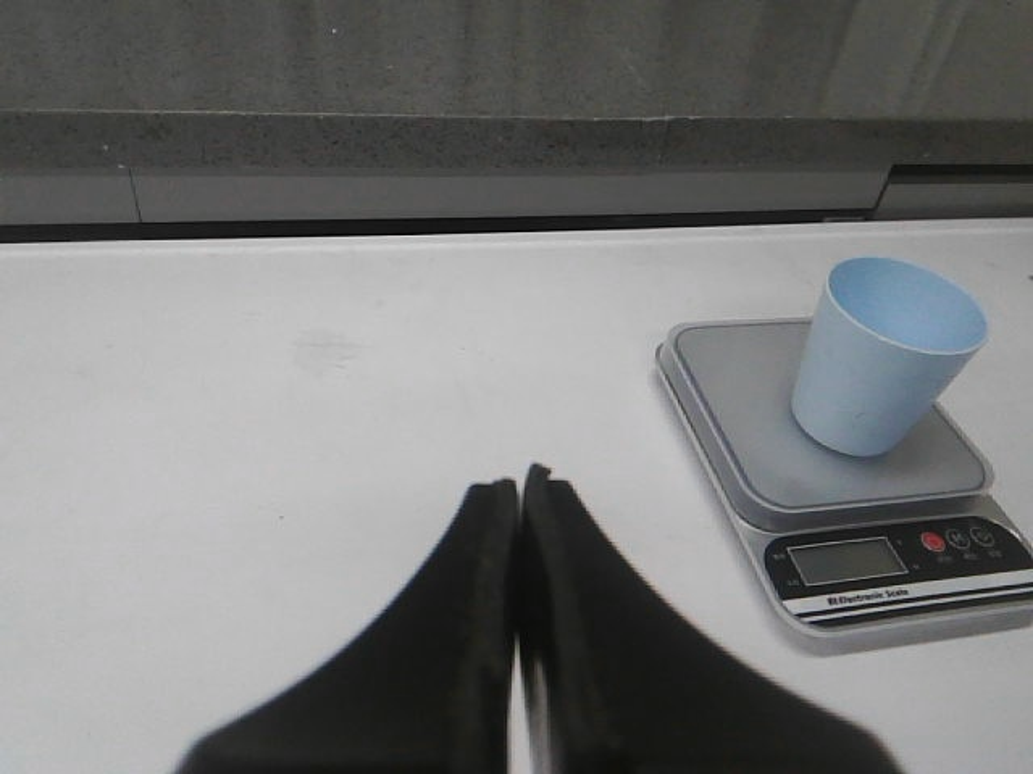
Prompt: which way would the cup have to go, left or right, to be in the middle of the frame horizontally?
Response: left

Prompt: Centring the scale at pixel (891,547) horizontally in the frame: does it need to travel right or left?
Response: left

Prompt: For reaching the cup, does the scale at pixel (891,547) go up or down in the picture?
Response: up

